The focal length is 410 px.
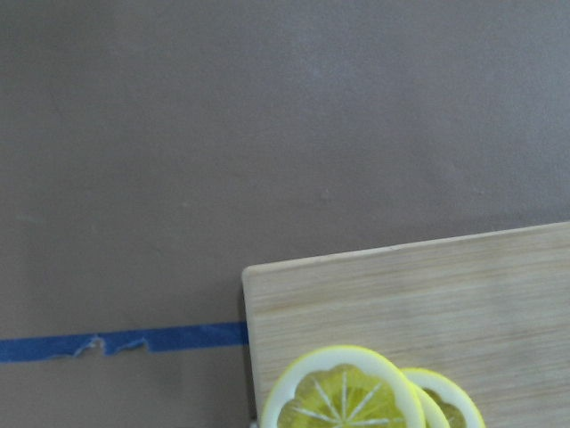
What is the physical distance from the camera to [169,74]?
20.8 cm

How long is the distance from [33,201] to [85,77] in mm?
67

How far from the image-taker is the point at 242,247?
0.192m

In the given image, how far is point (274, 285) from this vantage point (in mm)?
172

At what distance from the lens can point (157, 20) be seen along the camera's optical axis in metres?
0.214

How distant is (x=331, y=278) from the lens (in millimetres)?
173

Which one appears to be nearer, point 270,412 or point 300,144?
point 270,412

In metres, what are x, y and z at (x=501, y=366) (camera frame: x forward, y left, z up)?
(0.167, -0.088, -0.062)

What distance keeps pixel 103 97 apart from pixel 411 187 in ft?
0.519

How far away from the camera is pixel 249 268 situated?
17.5 cm

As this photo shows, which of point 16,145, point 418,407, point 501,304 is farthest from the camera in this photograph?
point 16,145

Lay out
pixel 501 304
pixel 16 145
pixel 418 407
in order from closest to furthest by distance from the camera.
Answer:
pixel 418 407 < pixel 501 304 < pixel 16 145

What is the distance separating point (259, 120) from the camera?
205 mm

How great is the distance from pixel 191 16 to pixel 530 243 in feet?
0.646

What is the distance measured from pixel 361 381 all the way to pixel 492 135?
136mm

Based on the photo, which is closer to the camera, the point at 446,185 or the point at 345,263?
the point at 345,263

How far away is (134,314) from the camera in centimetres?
18.5

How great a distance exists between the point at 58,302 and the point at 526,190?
0.743 feet

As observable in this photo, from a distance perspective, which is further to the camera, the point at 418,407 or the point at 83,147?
the point at 83,147

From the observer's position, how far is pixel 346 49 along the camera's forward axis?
213 mm

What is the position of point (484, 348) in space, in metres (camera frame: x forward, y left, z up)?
(0.168, -0.081, -0.055)

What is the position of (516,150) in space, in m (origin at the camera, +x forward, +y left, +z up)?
(0.204, -0.114, 0.031)

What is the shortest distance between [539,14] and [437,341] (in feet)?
0.598
